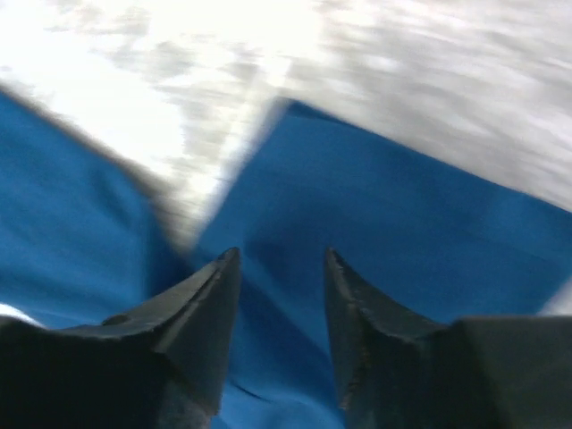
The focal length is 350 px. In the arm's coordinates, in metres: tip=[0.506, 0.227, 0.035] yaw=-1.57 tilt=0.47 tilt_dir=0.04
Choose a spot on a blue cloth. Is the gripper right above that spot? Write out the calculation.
Blue cloth: pixel (456, 245)
Spot straight below the gripper: (281, 246)
Offset right in the picture ≈ 0.077 m
Offset up in the picture ≈ 0.001 m
Picture right, in the arm's axes = (cos(yaw), sin(yaw)) = (cos(-1.57), sin(-1.57)) = (0.001, -1.000)
Picture up, in the arm's axes = (-sin(yaw), cos(yaw)) = (1.000, 0.001)
Move = offset right × picture right + offset up × picture up = 0.077 × (0.001, -1.000) + 0.001 × (1.000, 0.001) = (0.001, -0.077) m
Target = tip + move = (0.506, 0.227) + (0.001, -0.077) = (0.507, 0.150) m
Distance to move = √(0.001² + (-0.077)²) = 0.077 m
Lined up (within 0.02 m)? 0.077 ≥ 0.02, so no
